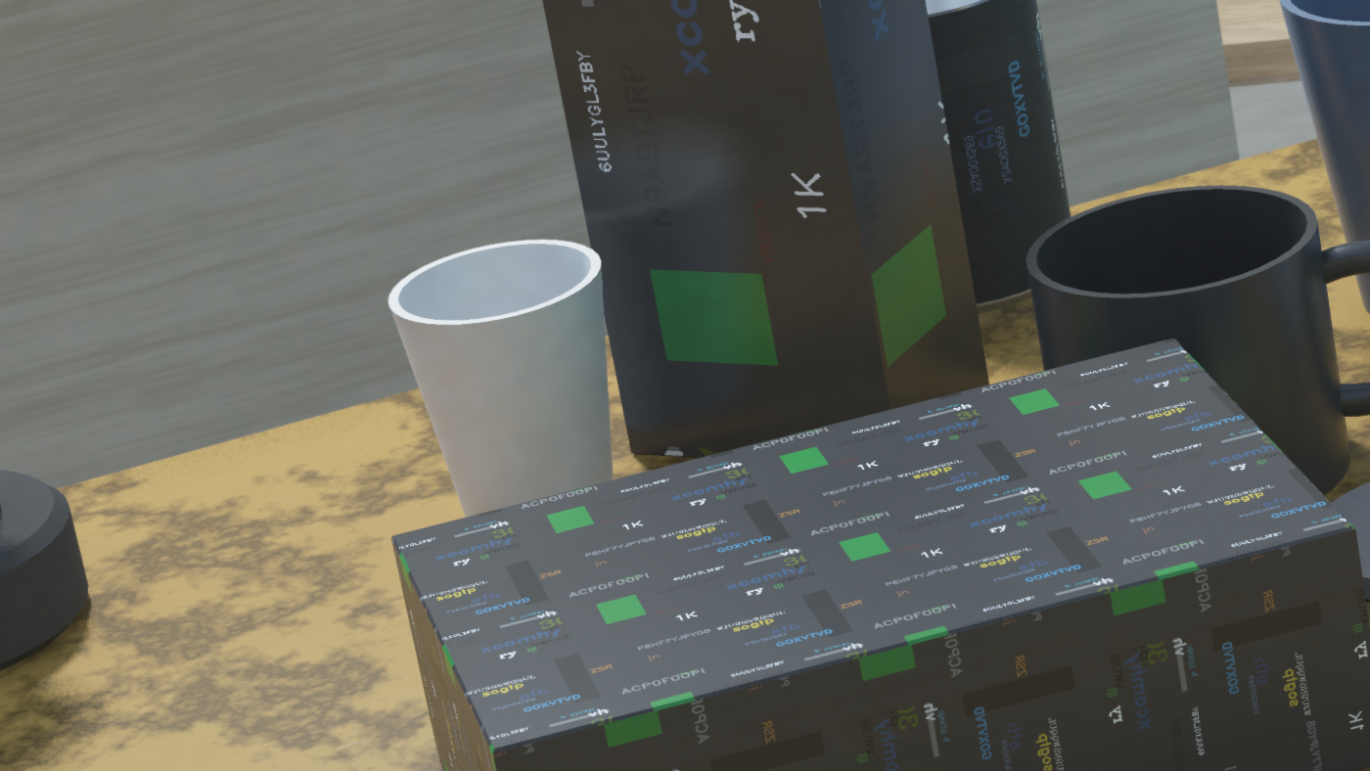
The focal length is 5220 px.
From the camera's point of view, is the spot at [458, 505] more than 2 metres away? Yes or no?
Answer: No
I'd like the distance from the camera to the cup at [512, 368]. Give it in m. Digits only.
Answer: 1.58
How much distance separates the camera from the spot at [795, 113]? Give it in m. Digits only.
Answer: 1.57
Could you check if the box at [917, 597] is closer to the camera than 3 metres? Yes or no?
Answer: Yes
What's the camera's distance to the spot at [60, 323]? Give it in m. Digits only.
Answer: 1.99
